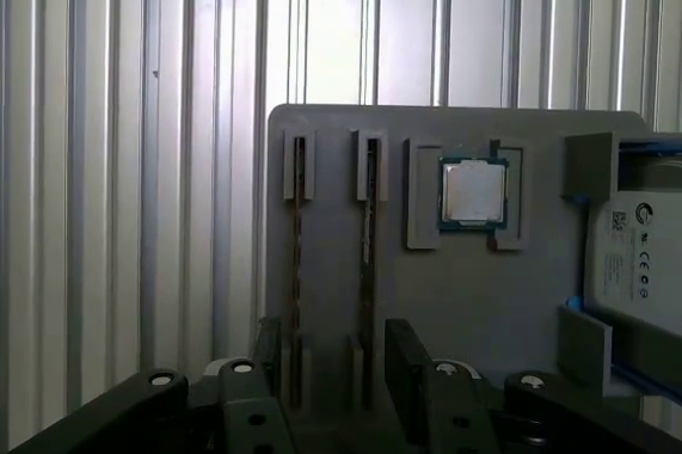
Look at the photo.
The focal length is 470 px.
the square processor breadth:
0.034 metres.
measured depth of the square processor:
0.242 metres.
